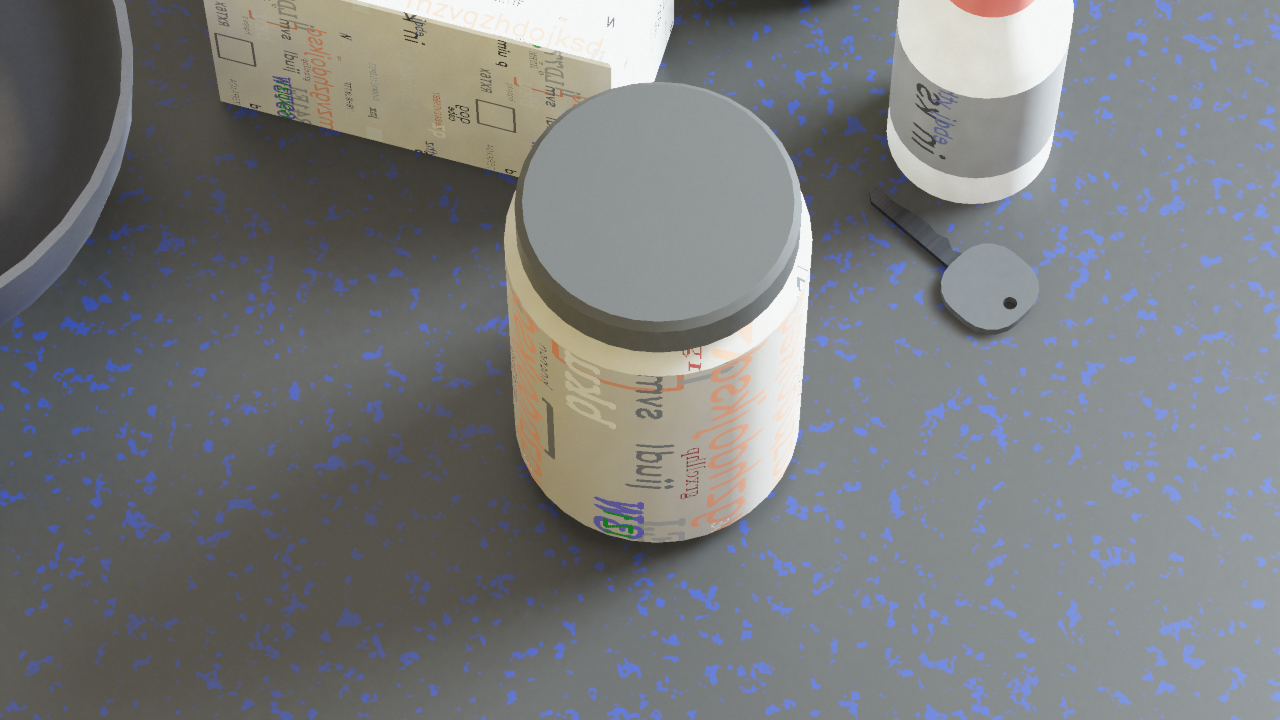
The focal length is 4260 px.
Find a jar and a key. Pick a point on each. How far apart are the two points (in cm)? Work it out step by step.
Jar: at (657, 310), depth: about 107.1 cm
Key: at (971, 273), depth: about 121.6 cm
Difference in the image plane: about 9.1 cm
Depth difference = 121.6 - 107.1 = 14.5 cm
Total distance = sqrt(difference in the image plane^2 + depth difference^2) = sqrt(9.1^2 + 14.5^2) = 17.1 cm
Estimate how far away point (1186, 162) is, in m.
1.24
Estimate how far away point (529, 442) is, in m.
1.17
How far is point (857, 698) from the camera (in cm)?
115.8
